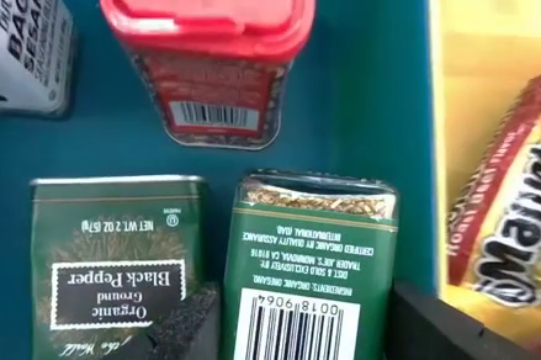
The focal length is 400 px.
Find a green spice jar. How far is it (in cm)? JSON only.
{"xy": [313, 228], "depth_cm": 9.3}
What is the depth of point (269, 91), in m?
0.115
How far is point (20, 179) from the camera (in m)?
0.167
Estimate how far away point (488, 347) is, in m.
0.067
